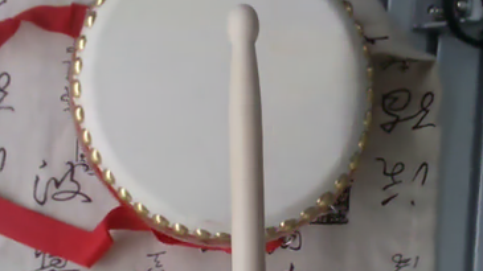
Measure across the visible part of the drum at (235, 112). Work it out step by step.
True size ≈ 16.2 cm
Edges: (73, 112), (371, 112)
Size in pixels = 371 − 73 = 298 px
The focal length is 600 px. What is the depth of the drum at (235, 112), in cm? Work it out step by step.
Depth = focal length × true size ÷ size in pixels = 600 × 16.2 ÷ 298 = 32.6 cm
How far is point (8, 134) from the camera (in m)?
0.423
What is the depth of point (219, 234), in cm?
33.1
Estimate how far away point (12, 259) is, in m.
0.427
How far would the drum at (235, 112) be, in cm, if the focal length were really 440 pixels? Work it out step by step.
Depth = focal length × true size ÷ size in pixels = 440 × 16.2 ÷ 298 = 23.9 cm
